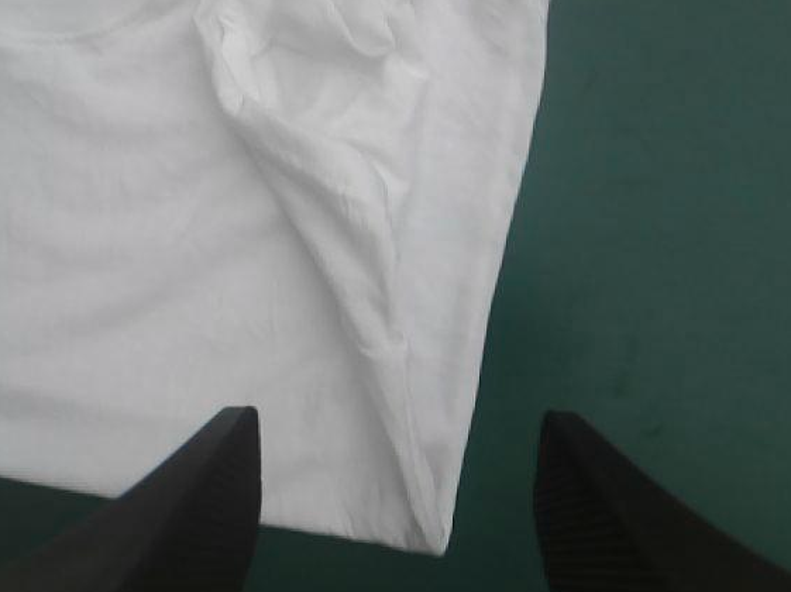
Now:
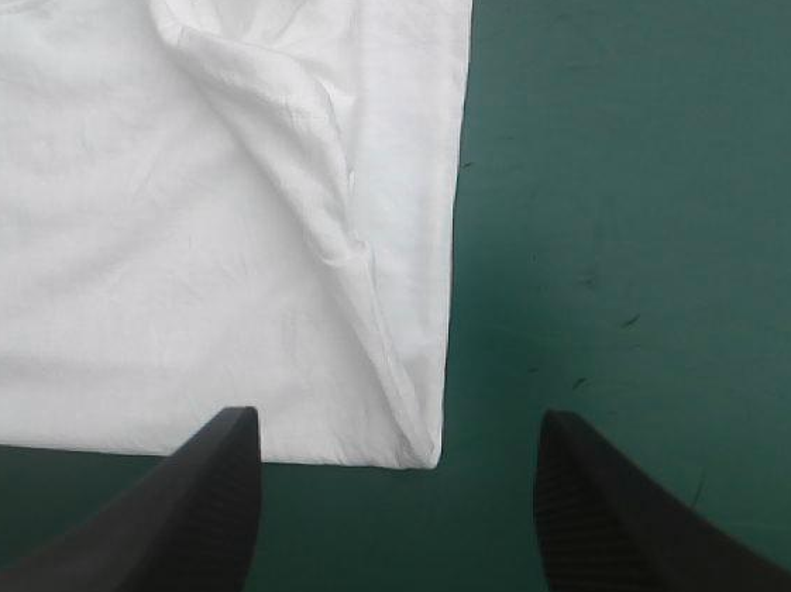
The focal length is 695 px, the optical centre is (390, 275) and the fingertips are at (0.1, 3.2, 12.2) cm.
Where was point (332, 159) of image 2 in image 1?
[383, 256]
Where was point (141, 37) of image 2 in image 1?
[196, 90]
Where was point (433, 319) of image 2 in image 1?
[458, 408]
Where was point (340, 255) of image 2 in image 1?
[378, 346]
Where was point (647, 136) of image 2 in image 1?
[694, 253]
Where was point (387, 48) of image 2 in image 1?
[446, 135]
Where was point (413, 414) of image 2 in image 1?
[429, 503]
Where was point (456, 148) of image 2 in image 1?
[502, 243]
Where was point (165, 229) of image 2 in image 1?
[197, 284]
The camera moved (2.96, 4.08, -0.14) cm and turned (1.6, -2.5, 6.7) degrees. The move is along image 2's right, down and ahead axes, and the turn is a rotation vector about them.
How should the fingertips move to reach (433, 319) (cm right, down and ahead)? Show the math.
Match in image 1: (458, 408)
Lens distortion: small
With the camera's turn undone = (458, 408) rotated by (-1.6, 2.5, -6.7) degrees = (506, 418)
Disparity in y = 418 - 319 = 99 px
Pixels from centre = 418 - 275 = 143 px
Depth = (focal length × move down - pixels from centre × move ahead) / disparity = (695 × 4.08 - 143 × (-0.14)) / 99 = (2835.6 - (-20.02)) / 99 = 2855.62 / 99 = 28.8 cm
Right of the camera = (x - centre x) × depth / focal length = (433 - 390) × 28.8 / 695 = 1.8 cm
Down from the camera = (y - centre y) × depth / focal length = (319 - 275) × 28.8 / 695 = 1.8 cm
Offset = (right, down, depth) - fingertips = (1.8, 1.8, 28.8) - (0.1, 3.2, 12.2) = (1.7, -1.4, 16.6) cm
Would the fingertips close on that exact spot? no
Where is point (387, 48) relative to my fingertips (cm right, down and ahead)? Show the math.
Match in image 1: (446, 135)
Lens distortion: small
With the camera's turn undone = (446, 135) rotated by (-1.6, 2.5, -6.7) degrees = (461, 147)
Disparity in y = 147 - 48 = 99 px
Pixels from centre = 147 - 275 = -128 px
Depth = (focal length × move down - pixels from centre × move ahead) / disparity = (695 × 4.08 - (-128) × (-0.14)) / 99 = (2835.6 - 17.92) / 99 = 2817.68 / 99 = 28.5 cm
Right of the camera = (x - centre x) × depth / focal length = (387 - 390) × 28.5 / 695 = -0.1 cm
Down from the camera = (y - centre y) × depth / focal length = (48 - 275) × 28.5 / 695 = -9.3 cm
Offset = (right, down, depth) - fingertips = (-0.1, -9.3, 28.5) - (0.1, 3.2, 12.2) = (-0.2, -12.5, 16.3) cm
Would the fingertips close on that exact spot? no
